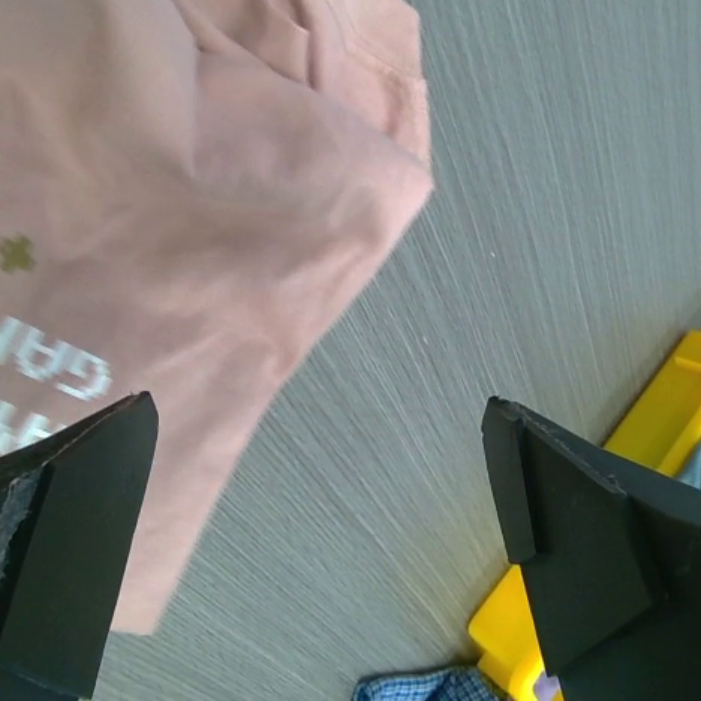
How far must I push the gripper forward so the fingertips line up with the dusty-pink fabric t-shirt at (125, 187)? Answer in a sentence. The dusty-pink fabric t-shirt at (125, 187) lies ahead of the gripper tips, along the gripper axis, by 8.1 cm.
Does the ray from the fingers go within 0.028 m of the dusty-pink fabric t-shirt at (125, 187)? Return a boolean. false
